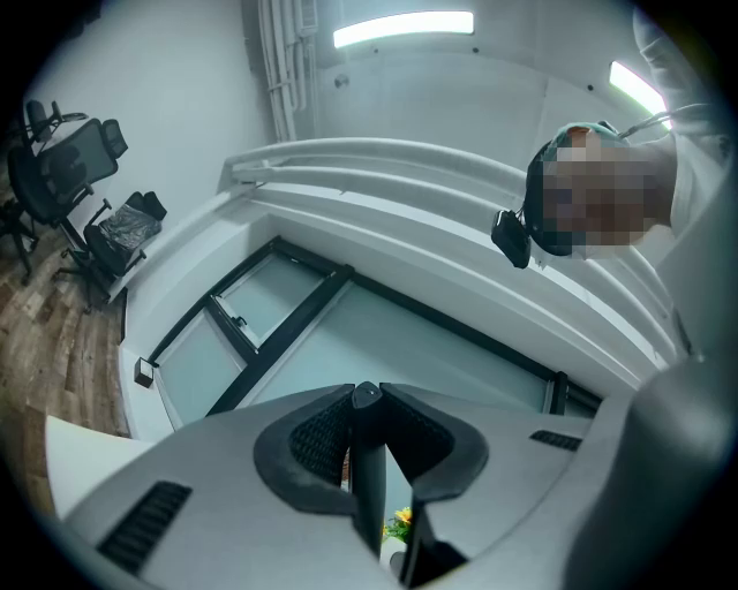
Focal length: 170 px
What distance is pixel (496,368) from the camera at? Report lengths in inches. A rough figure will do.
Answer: Looks like 34 in.
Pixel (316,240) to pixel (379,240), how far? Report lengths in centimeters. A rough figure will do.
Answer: Roughly 54 cm in a straight line.
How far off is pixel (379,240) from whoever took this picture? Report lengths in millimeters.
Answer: The camera is 1051 mm from pixel (379,240).
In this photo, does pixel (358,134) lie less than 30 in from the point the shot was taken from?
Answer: no
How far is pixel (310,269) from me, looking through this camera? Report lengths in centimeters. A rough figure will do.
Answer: 136 cm or so.
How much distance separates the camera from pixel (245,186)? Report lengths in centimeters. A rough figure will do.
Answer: About 151 cm.
